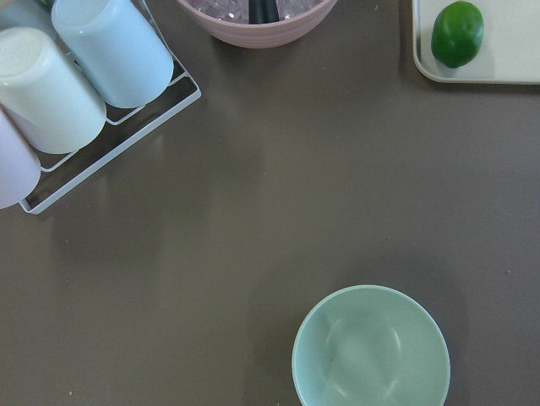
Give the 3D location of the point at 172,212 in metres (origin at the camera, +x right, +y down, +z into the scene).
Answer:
(-0.104, 0.010, 0.420)

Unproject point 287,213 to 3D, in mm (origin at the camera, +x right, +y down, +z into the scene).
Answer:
(19, 11, 416)

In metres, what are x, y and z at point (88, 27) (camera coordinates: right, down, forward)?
(-0.132, -0.127, 0.285)

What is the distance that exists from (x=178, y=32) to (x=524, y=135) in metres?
0.402

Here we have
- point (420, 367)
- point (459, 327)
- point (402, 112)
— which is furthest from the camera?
point (402, 112)

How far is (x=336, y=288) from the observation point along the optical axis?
40.1cm

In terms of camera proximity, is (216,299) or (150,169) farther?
(150,169)

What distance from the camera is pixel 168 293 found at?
40.5 centimetres

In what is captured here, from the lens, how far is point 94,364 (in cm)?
39.5

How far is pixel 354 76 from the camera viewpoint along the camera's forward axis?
44.0 cm

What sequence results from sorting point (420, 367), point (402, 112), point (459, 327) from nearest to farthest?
point (420, 367)
point (459, 327)
point (402, 112)

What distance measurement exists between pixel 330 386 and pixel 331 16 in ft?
1.313

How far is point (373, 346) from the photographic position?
38.7 centimetres

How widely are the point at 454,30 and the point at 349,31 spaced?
11.1 cm

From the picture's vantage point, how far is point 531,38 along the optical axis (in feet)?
1.444

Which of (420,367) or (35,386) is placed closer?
(420,367)

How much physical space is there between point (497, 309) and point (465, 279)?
4.2 centimetres

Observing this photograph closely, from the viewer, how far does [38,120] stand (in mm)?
311

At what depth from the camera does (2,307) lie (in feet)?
1.339

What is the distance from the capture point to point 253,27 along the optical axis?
34.8 cm

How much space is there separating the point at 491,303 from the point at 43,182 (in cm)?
48.6

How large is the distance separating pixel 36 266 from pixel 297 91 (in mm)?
338

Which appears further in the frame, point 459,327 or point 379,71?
point 379,71
